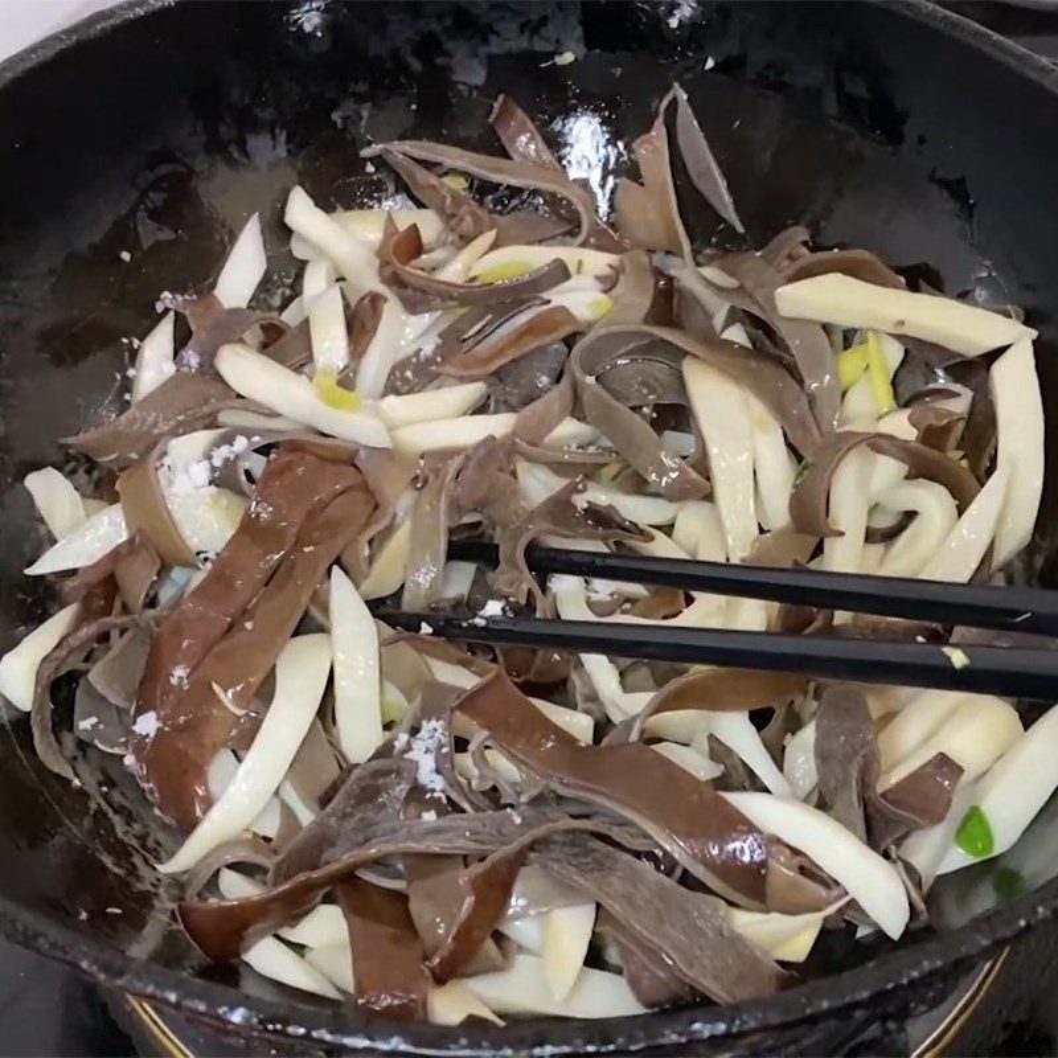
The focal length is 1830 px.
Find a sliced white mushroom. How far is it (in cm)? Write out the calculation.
Position in the image: (899, 312)
Edges: (775, 291), (1034, 336)
Size in pixels = √((1034 − 775)² + (336 − 291)²) = 263 px
True size ≈ 6.3 cm
Depth = focal length × true size ÷ size in pixels = 1830 × 6.3 ÷ 263 = 43.8 cm
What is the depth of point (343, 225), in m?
0.48
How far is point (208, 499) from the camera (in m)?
0.44
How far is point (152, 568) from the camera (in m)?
0.42
